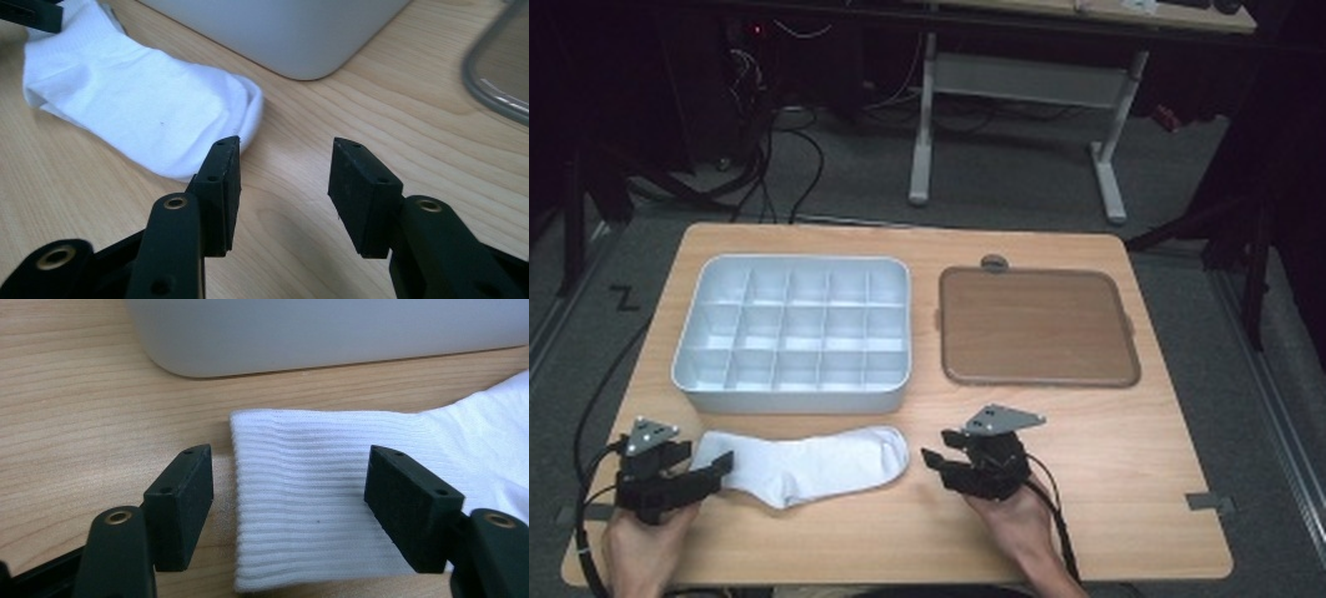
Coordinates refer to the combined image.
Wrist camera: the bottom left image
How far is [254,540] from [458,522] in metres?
0.085

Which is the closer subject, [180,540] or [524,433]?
[180,540]

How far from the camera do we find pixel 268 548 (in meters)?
0.131

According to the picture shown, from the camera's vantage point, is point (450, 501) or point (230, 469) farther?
point (230, 469)

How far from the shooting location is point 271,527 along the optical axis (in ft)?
0.443

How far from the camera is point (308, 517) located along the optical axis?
14.3cm

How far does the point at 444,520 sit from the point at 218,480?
0.365ft

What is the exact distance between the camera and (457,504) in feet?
0.239

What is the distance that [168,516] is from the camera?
7.3 centimetres

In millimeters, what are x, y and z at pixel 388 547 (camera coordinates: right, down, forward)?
(60, 48, 130)

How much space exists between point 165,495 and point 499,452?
0.216 meters

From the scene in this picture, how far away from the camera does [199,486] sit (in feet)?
0.297

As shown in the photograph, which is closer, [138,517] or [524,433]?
[138,517]

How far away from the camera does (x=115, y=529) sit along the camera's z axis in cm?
6.5

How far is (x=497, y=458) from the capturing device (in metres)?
0.180

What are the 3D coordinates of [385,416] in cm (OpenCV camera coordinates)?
(7.8, -2.1, 17.5)

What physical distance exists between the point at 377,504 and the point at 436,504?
3.4 centimetres
